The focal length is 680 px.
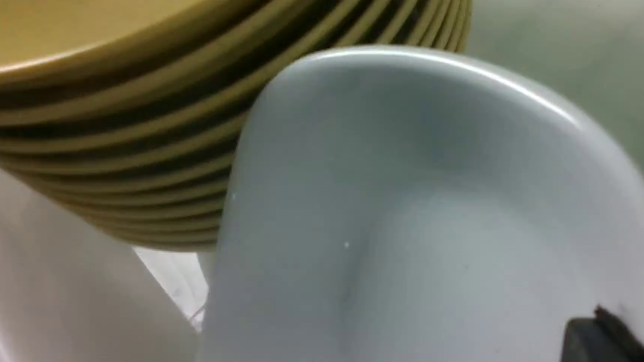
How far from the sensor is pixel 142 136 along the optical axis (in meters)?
0.227

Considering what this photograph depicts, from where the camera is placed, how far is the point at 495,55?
39.2 centimetres

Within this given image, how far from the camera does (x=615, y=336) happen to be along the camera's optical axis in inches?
3.86

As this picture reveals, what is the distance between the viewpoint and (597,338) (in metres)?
0.097

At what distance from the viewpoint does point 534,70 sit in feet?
1.245

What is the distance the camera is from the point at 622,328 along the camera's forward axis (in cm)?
10.2

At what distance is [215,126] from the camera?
22.3cm

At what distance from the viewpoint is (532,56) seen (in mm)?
385

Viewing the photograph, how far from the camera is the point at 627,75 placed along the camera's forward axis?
1.176 feet

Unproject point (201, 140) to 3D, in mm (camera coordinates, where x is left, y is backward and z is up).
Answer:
(40, -229, 13)

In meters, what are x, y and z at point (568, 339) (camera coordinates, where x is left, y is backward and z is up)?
(-0.037, -0.100, -0.024)
